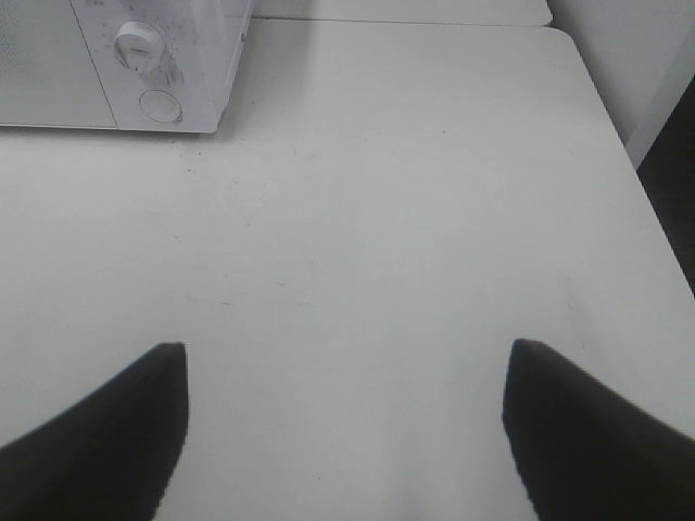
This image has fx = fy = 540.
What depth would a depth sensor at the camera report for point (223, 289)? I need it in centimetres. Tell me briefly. 41.7 centimeters or so.
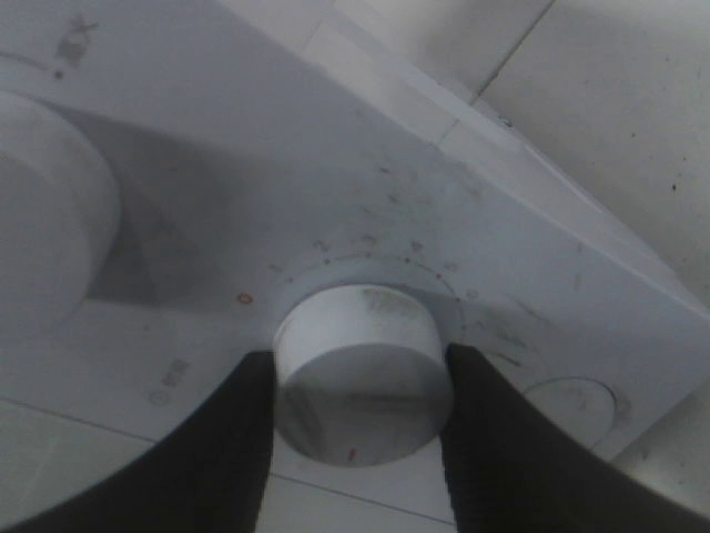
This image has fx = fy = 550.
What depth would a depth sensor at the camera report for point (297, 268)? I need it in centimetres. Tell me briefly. 11.2 centimeters or so.
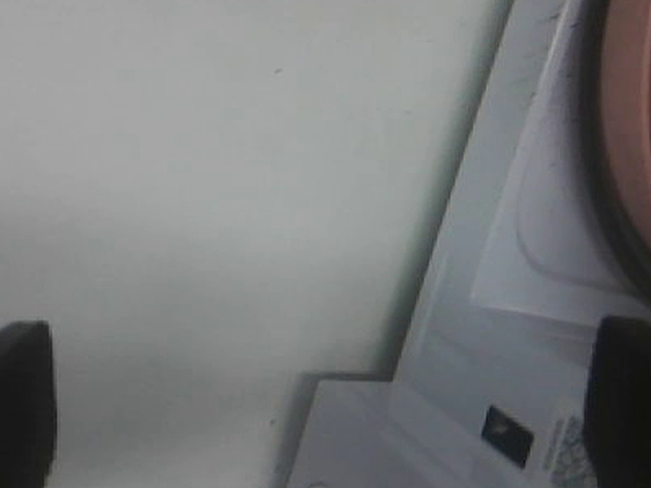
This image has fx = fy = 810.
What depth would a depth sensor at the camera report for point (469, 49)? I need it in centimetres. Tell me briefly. 33.1 centimeters or so.
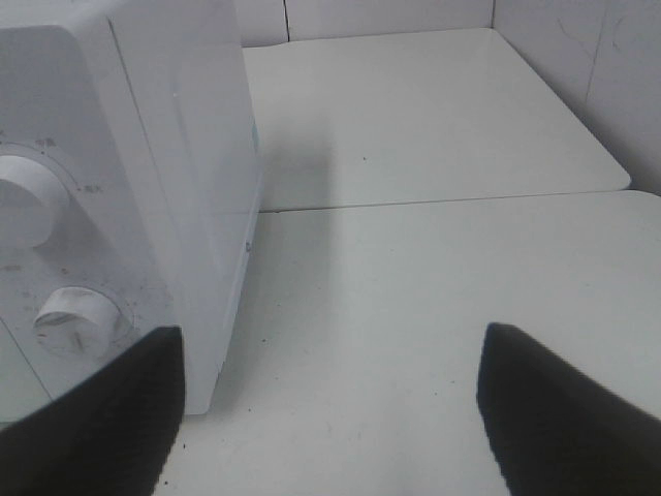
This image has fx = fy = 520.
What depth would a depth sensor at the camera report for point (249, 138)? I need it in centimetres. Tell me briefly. 49.6 centimeters or so.
